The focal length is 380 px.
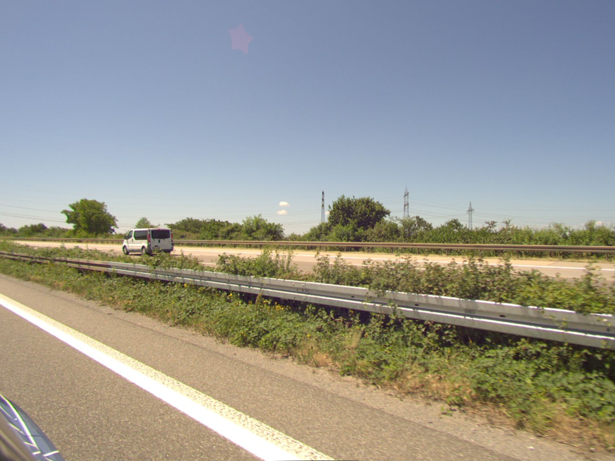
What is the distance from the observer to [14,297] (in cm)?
953

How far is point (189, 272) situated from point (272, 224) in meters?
31.3

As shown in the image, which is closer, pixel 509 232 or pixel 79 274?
pixel 79 274

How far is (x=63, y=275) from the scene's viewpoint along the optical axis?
13.0m

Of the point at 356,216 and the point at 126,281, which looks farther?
the point at 356,216

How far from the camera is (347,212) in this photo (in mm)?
32166

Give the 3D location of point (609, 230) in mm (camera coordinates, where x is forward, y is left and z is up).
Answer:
(20011, -16329, 3)

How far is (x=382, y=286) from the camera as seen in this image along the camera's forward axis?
11.2 meters

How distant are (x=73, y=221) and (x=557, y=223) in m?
78.1

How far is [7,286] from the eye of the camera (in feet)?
38.7

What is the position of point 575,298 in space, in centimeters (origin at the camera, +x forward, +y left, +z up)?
(350, -252, -62)

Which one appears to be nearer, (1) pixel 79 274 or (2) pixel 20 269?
(1) pixel 79 274

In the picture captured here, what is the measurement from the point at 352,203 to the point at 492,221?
1174cm

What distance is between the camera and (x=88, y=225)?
236ft

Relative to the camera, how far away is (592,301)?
338 centimetres

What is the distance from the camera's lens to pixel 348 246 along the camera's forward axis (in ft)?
92.4

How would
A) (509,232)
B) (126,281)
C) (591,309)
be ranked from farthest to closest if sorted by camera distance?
(509,232) → (126,281) → (591,309)

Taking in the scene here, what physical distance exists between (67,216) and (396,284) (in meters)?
78.9

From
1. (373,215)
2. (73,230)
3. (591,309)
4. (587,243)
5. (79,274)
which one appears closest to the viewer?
(591,309)

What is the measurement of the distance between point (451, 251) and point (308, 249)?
1266 cm

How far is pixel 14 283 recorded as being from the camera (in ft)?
41.9

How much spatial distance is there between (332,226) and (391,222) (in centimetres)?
507

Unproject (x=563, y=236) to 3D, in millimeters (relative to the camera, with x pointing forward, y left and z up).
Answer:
(21282, -14628, -318)
